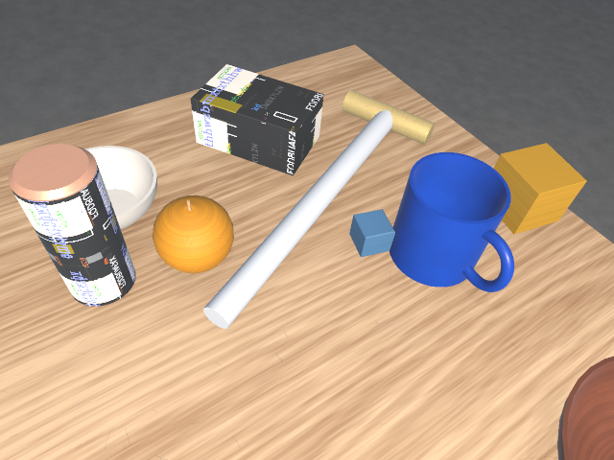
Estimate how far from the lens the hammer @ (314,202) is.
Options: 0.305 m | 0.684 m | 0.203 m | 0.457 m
0.457 m
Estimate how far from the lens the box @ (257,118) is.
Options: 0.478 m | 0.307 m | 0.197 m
0.478 m
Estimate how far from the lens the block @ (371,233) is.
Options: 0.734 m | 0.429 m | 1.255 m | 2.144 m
0.429 m
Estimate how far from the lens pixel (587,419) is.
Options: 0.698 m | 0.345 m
0.345 m
